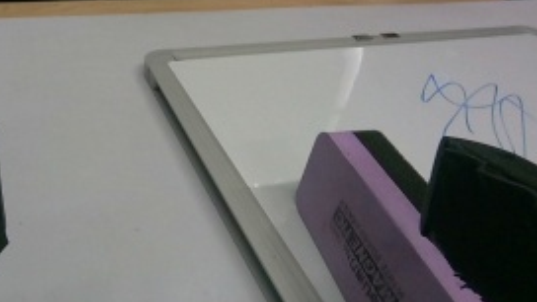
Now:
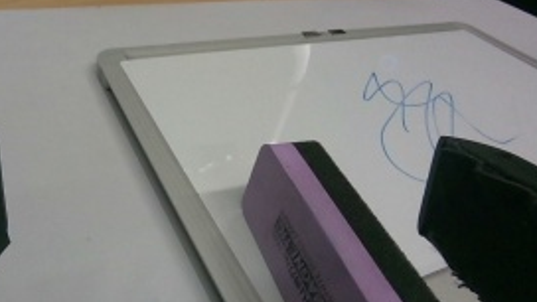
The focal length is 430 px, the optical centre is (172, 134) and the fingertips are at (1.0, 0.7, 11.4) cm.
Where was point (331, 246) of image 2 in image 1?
[399, 232]
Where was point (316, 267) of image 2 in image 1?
[382, 257]
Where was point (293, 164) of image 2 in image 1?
[353, 151]
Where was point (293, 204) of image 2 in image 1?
[354, 191]
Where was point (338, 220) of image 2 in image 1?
[405, 205]
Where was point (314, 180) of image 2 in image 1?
[377, 167]
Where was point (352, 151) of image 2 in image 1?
[412, 150]
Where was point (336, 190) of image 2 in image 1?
[401, 177]
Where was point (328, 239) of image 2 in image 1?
[395, 225]
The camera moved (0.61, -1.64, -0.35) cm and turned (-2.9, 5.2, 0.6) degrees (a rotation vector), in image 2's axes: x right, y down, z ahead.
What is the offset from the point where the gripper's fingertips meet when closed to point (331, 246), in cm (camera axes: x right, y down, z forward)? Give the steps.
Same point in image 1: (399, 232)
Lens distortion: small
With the camera's turn undone = (399, 232) rotated by (2.9, -5.2, -0.6) degrees = (350, 204)
Shift in y = 204 - 246 = -42 px
Pixels from centre = 204 - 134 = 70 px
Depth = (focal length * move down - pixels from centre * move ahead) / shift = (430 * (-1.64) - 70 * (-0.35)) / (-42) = (-705.2 - (-24.5)) / (-42) = -680.7 / (-42) = 16.2 cm
Right of the camera = (x - centre x) * depth / focal length = (331 - 172) * 16.2 / 430 = 6.0 cm
Down from the camera = (y - centre y) * depth / focal length = (246 - 134) * 16.2 / 430 = 4.2 cm
From the fingertips = (right, down, depth) - fingertips = (6.0, 4.2, 16.2) - (1.0, 0.7, 11.4) = (5.0, 3.5, 4.8) cm
Would closing now pinch that exact spot? no
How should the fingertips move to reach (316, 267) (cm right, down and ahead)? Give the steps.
Same point in image 1: (382, 257)
Lens distortion: small
With the camera's turn undone = (382, 257) rotated by (2.9, -5.2, -0.6) degrees = (334, 228)
Shift in y = 228 - 267 = -39 px
Pixels from centre = 228 - 134 = 94 px
Depth = (focal length * move down - pixels from centre * move ahead) / shift = (430 * (-1.64) - 94 * (-0.35)) / (-39) = (-705.2 - (-32.9)) / (-39) = -672.3 / (-39) = 17.2 cm
Right of the camera = (x - centre x) * depth / focal length = (316 - 172) * 17.2 / 430 = 5.8 cm
Down from the camera = (y - centre y) * depth / focal length = (267 - 134) * 17.2 / 430 = 5.3 cm
From the fingertips = (right, down, depth) - fingertips = (5.8, 5.3, 17.2) - (1.0, 0.7, 11.4) = (4.8, 4.6, 5.8) cm
Would closing now pinch that exact spot? no
